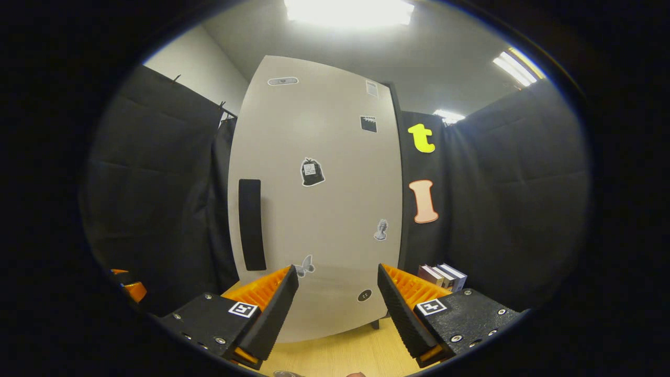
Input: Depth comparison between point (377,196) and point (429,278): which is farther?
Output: Point (429,278) is the farther one.
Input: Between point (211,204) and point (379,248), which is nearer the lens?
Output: That's point (379,248).
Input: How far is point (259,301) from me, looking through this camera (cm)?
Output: Point (259,301) sits about 7.7cm away.
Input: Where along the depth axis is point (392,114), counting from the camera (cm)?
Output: Approximately 36.6cm.
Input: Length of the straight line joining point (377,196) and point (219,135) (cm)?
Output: It comes to 124.9cm.
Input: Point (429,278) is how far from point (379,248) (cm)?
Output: My estimate is 35.0cm.
